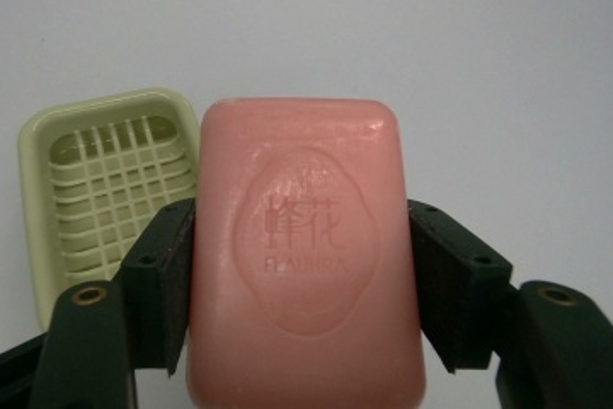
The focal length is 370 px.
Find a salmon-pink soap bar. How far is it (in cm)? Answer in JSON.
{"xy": [305, 322], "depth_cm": 7.7}
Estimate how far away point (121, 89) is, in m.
0.232
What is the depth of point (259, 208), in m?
0.083
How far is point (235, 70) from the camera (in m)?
0.249
